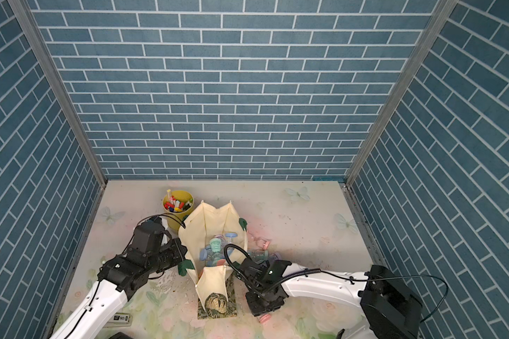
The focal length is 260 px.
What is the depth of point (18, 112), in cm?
74.0
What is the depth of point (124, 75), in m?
0.89
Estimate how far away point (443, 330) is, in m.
0.76
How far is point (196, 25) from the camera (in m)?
0.78
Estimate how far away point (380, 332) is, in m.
0.46
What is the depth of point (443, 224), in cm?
75.3
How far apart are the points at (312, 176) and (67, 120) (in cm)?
109.6
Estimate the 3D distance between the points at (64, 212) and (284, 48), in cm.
95.3
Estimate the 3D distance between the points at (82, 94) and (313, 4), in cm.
80.8
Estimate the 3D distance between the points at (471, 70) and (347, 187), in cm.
65.3
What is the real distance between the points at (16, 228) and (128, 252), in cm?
39.4
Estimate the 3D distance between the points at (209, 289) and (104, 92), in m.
0.78
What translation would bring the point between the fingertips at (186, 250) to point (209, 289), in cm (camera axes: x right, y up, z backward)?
6.8, -11.4, 0.8
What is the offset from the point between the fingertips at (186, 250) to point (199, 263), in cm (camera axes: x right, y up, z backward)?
2.9, -7.3, -14.1
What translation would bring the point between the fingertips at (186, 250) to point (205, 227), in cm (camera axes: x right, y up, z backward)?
4.8, 5.2, -19.3
